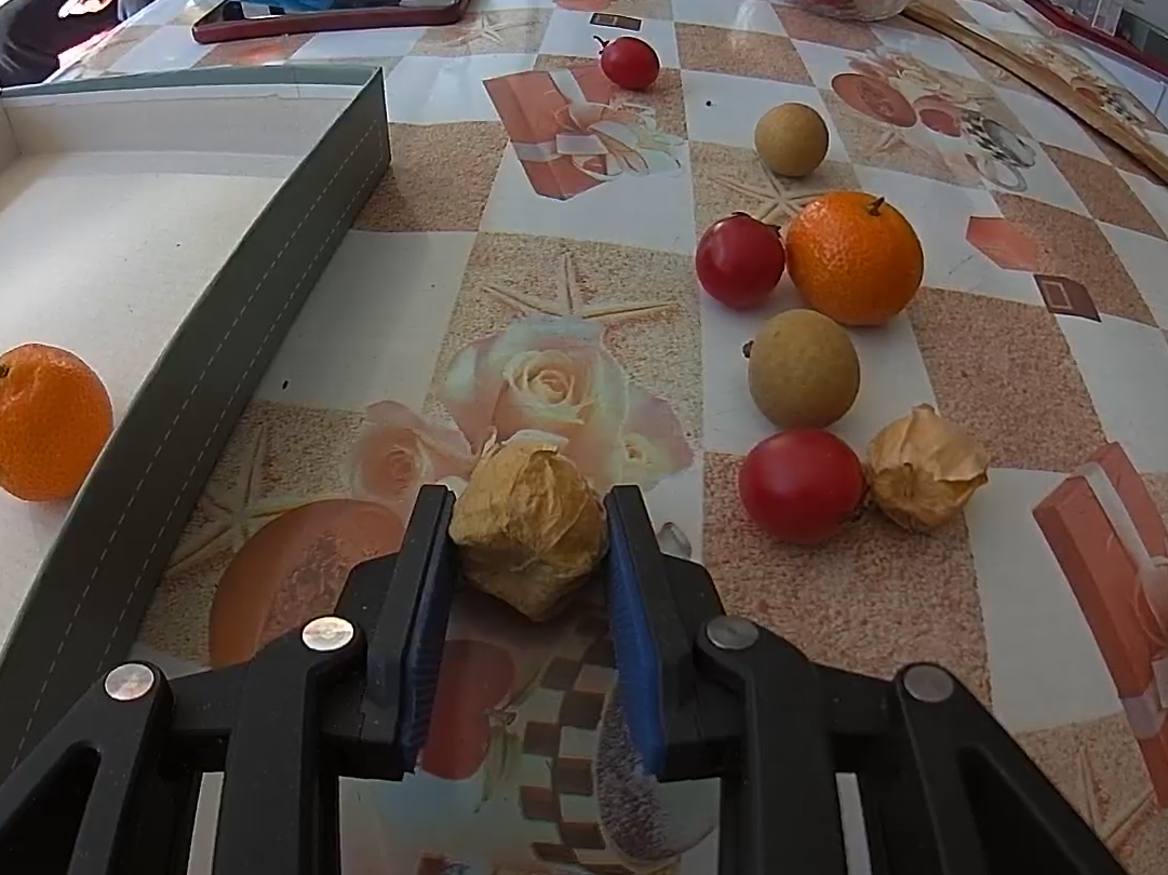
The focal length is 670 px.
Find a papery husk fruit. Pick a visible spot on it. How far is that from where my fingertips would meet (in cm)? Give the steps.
Where the fingertips would meet: at (525, 516), depth ≈ 13.1 cm
Papery husk fruit: at (531, 543), depth ≈ 10.2 cm
Ahead = object depth - fingertip depth = 10.2 - 13.1 = -2.9 cm
Right of the fingertips ≈ 0.1 cm
Down from the fingertips ≈ -0.3 cm
Distance = √(ahead² + right² + down²) = √((-2.9)² + 0.1² + (-0.3)²) = 2.9 cm
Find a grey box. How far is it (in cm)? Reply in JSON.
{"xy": [284, 265], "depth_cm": 15.6}
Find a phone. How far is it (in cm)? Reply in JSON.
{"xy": [337, 4], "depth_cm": 32.5}
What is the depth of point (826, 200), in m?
0.16
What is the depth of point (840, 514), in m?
0.11
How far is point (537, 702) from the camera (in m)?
0.10
